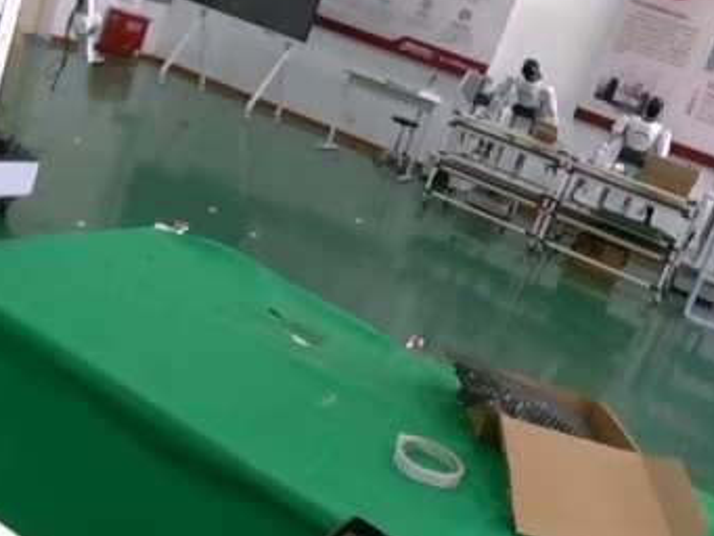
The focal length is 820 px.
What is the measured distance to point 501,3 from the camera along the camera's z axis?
7.25 meters

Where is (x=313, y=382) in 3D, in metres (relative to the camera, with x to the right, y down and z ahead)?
(-0.061, 0.158, 1.154)

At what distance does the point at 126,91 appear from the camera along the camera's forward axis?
6.90 meters

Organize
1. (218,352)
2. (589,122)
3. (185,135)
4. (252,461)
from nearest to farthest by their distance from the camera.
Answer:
(252,461) < (218,352) < (185,135) < (589,122)

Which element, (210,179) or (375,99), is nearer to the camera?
(210,179)

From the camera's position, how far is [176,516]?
0.93m

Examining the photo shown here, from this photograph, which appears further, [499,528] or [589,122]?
[589,122]

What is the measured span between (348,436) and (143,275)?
1.519 feet

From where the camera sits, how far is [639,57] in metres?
6.96

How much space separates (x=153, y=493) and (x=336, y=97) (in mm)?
6996

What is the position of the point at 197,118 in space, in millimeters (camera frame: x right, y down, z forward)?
(-1321, -1247, 6793)

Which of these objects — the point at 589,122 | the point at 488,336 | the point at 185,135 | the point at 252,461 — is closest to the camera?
the point at 252,461

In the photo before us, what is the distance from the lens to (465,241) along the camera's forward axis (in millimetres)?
5944

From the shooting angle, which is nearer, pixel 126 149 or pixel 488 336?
pixel 488 336

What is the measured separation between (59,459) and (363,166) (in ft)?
21.47

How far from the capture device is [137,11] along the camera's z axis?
26.503 ft

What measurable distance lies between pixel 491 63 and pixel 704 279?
2.64 meters

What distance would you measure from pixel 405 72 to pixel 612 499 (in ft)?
22.33

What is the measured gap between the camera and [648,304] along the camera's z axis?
239.17 inches

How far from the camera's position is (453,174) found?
7153 millimetres

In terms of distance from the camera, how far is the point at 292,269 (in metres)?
4.00

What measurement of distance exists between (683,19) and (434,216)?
2787 millimetres

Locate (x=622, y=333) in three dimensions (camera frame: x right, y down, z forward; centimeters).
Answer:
(163.1, 40.2, 503.9)
